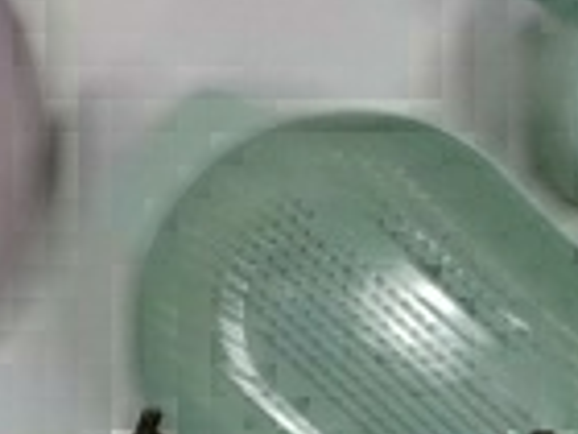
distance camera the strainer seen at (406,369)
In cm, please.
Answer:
58.1 cm.
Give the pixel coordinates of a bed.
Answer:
Not in frame.
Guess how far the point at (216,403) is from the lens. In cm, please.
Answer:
56.2 cm.
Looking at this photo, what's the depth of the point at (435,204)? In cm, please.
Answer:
57.7 cm.
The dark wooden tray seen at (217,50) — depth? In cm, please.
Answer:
Not found.
